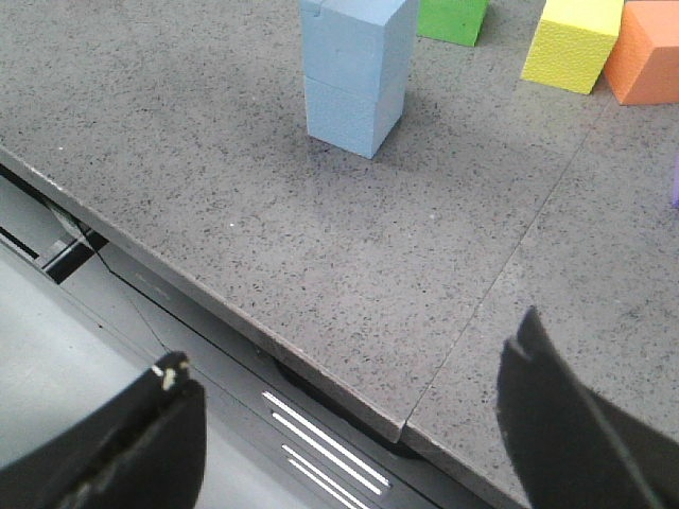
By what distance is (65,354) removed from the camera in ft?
3.87

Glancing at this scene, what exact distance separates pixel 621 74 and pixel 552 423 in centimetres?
45.0

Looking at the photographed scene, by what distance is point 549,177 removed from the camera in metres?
0.41

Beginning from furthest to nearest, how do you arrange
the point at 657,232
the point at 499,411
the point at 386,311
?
1. the point at 657,232
2. the point at 386,311
3. the point at 499,411

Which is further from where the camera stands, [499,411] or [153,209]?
[153,209]

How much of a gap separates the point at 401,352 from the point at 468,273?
76 millimetres

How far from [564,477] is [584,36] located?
42.3 centimetres

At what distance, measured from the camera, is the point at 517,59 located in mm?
488

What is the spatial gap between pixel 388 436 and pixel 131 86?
364mm

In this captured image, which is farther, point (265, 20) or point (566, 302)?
point (265, 20)

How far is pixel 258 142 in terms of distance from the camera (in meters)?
0.43

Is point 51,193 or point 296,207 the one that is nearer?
point 296,207

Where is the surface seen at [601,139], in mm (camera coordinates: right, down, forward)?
(217, -84, 431)

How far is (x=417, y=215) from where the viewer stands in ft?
1.27

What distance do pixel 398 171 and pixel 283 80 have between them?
145 millimetres

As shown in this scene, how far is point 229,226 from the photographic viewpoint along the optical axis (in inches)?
15.00

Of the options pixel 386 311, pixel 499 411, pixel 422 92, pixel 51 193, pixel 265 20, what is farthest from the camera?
pixel 265 20

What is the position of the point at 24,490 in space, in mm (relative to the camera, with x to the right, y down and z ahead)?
(-39, 31, 66)

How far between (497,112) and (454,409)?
261 millimetres

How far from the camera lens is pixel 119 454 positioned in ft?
0.26

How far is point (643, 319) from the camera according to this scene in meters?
0.34

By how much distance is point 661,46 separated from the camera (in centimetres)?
40.4

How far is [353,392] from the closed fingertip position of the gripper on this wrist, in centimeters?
20.5

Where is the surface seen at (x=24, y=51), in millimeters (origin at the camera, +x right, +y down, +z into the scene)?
(-292, -179, 494)

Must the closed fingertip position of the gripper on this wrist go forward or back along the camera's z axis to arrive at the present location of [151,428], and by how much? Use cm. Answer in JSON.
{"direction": "back", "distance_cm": 2.6}

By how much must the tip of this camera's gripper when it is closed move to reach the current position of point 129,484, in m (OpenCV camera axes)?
(-0.035, 0.006, -0.034)

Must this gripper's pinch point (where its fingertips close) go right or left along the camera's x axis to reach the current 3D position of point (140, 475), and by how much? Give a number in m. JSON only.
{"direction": "left", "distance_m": 0.035}
